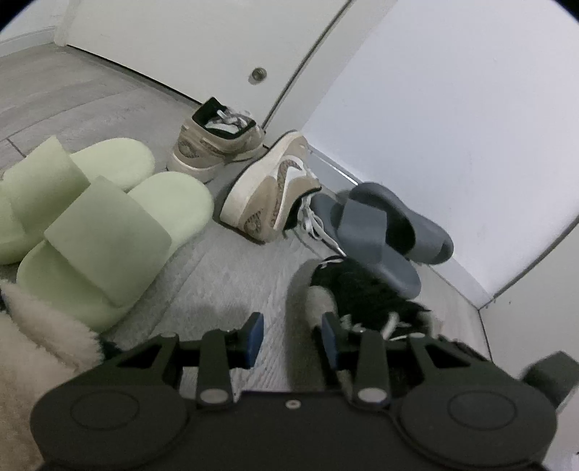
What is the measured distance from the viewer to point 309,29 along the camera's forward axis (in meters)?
0.39

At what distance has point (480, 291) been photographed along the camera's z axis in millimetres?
651

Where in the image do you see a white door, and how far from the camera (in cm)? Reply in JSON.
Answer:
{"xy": [202, 47], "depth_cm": 43.4}

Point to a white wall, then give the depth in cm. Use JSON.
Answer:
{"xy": [452, 108], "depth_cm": 42.3}

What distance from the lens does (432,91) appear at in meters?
0.41

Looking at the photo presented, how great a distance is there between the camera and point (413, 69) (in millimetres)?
398

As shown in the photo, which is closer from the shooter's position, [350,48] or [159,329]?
[159,329]

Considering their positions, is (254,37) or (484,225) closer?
(254,37)

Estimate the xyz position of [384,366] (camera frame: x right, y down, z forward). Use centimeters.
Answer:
(2.6, 3.4, 7.0)

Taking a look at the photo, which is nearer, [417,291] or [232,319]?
[232,319]

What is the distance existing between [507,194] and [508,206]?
3.5 cm

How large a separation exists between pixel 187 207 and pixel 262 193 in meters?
0.09

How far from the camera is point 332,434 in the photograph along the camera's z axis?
0.154 ft

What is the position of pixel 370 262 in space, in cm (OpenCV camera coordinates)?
(12.3, 1.9, 43.3)

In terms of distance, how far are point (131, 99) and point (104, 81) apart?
12.8cm

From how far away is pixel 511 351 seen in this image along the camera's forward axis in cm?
50.1

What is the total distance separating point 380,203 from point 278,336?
0.34 m

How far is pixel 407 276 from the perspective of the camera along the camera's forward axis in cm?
46.6

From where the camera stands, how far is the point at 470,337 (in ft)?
1.76
